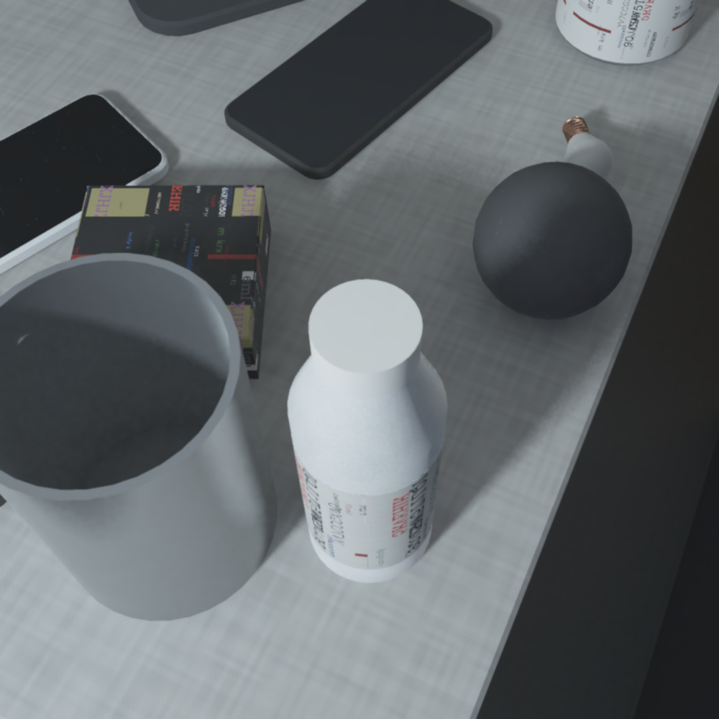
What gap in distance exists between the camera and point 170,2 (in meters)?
0.51

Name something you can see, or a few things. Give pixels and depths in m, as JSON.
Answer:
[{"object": "bulb", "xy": [586, 148], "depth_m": 0.426}, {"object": "phone", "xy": [356, 81], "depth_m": 0.475}]

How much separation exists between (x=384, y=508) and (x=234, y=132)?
262 mm

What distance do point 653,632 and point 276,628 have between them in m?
0.86

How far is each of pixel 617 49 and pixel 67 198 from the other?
11.69 inches

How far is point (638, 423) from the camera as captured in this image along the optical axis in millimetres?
1211

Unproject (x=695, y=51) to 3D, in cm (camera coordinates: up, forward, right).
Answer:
(17.1, 49.5, 18.6)

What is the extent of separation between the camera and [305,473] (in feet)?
0.91

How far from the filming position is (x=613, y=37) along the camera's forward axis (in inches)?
18.60

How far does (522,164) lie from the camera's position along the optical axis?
452 millimetres

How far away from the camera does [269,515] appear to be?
334 mm

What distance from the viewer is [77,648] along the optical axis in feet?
1.07

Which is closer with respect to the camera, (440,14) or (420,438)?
(420,438)

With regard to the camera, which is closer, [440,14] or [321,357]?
[321,357]

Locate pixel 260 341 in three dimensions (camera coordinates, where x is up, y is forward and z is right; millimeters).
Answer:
(8, 392, -43)

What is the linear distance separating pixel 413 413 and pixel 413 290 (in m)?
0.17

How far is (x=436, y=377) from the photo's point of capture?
0.877 feet
